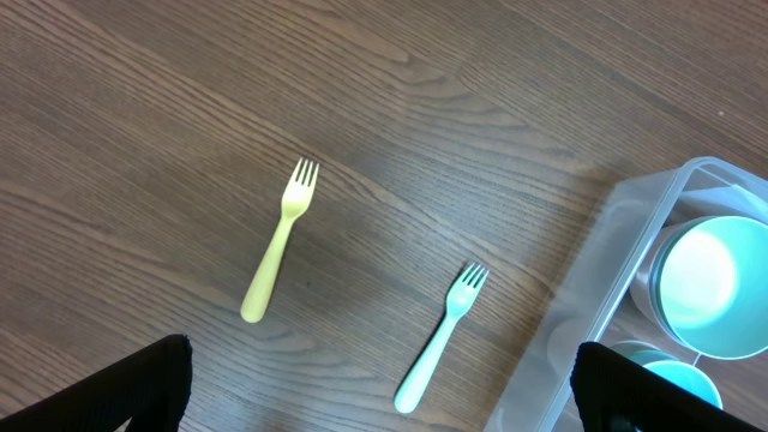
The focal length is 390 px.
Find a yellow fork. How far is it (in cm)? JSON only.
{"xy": [297, 196], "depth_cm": 36.2}
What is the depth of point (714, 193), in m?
0.315
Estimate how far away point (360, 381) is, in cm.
37.4
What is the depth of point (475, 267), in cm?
37.7
